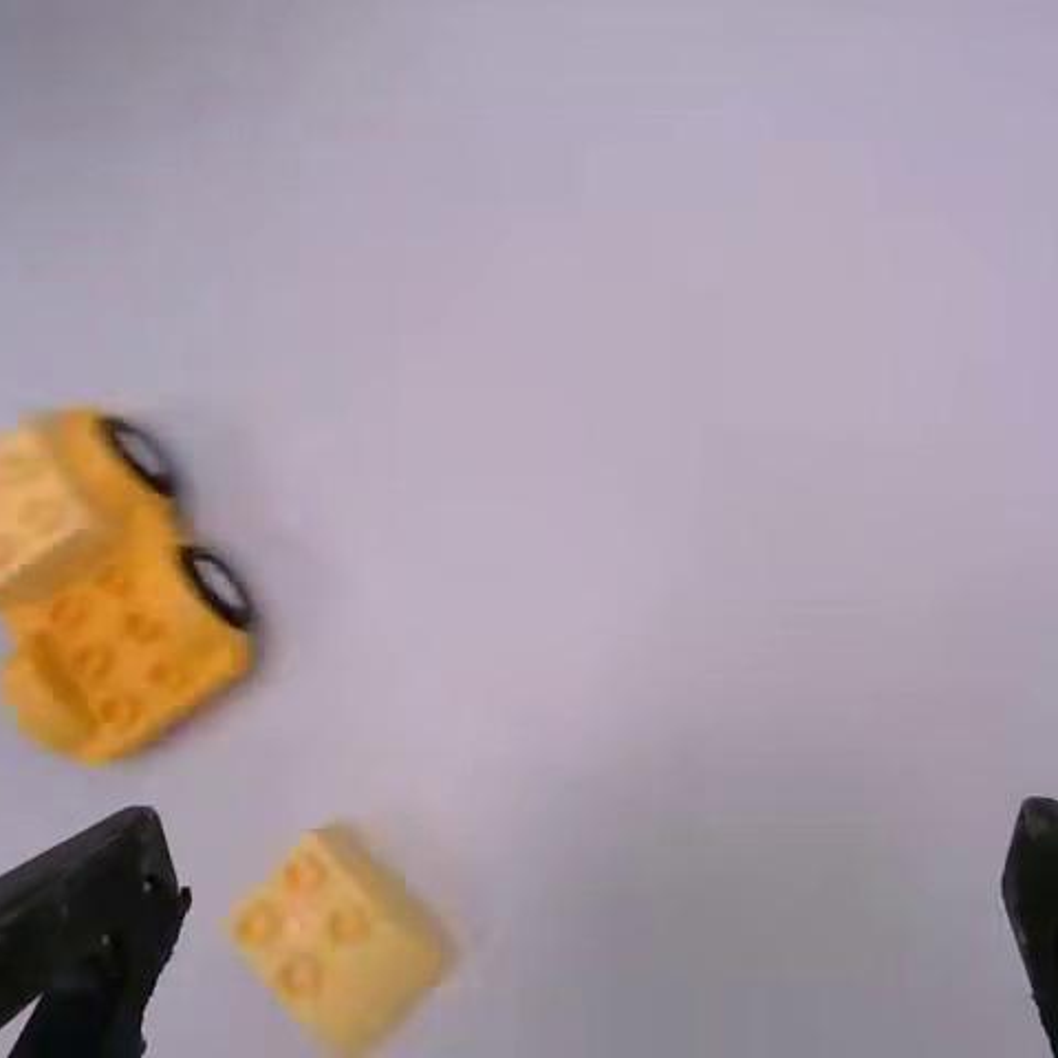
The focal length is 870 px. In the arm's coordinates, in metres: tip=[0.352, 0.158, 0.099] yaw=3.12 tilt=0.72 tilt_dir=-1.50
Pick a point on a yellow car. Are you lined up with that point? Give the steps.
Yellow car: pixel (56, 527)
Going straight down, the gripper lands at: (638, 809)
Error right in the picture ≈ -0.144 m
Error up in the picture ≈ 0.070 m
Picture right, in the arm's axes = (cos(yaw), sin(yaw)) = (cos(3.12), sin(3.12)) = (-1.000, 0.022)
Picture up, in the arm's axes = (-sin(yaw), cos(yaw)) = (-0.022, -1.000)
Move = error right · picture right + error up · picture up = -0.144 · (-1.000, 0.022) + 0.070 · (-0.022, -1.000) = (0.142, -0.073) m
Goal = tip + move = (0.352, 0.158) + (0.142, -0.073) = (0.494, 0.085) m
Length of the move = √(0.142² + (-0.073)²) = 0.160 m
Lined up (within 0.02 m)? 0.160 ≥ 0.02, so no
